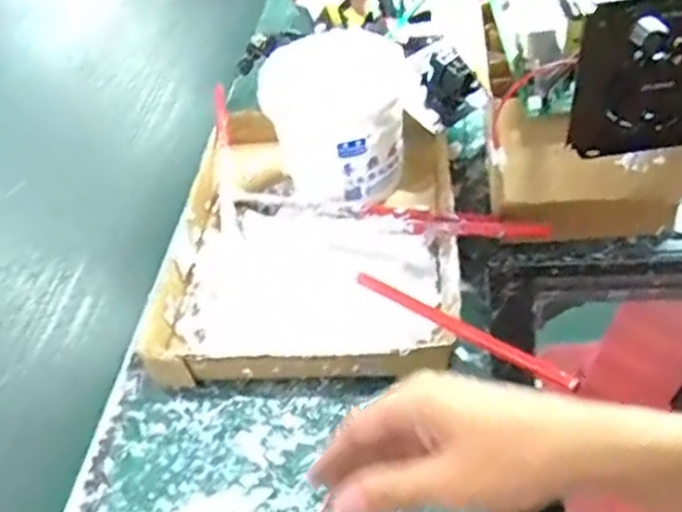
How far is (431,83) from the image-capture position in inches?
27.46

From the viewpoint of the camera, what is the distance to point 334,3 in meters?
0.79

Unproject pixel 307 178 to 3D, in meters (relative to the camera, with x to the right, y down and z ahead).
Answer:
(-0.031, -0.071, 0.654)

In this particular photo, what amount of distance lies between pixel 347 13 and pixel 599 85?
452 mm

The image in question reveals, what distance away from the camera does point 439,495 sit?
332 millimetres

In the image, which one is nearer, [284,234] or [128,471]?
[128,471]

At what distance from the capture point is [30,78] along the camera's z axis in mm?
1337

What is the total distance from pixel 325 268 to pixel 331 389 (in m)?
0.12

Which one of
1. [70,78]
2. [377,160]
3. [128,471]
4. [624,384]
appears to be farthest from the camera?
[70,78]

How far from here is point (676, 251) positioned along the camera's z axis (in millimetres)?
566

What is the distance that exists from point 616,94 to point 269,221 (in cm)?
33.2

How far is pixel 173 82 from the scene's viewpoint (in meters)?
1.36

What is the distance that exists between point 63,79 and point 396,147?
3.101 feet

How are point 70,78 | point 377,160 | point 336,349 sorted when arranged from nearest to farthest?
point 336,349 → point 377,160 → point 70,78

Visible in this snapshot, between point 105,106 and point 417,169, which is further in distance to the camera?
point 105,106

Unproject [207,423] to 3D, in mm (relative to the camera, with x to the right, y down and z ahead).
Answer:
(-98, 122, 523)

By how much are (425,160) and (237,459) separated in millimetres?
350

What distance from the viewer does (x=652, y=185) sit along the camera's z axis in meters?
0.49

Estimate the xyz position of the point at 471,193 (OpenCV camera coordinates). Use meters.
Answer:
(0.119, -0.057, 0.658)

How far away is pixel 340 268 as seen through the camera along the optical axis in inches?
23.91

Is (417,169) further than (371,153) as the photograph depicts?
Yes

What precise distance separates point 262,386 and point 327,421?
0.06 m

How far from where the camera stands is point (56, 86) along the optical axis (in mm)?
1349
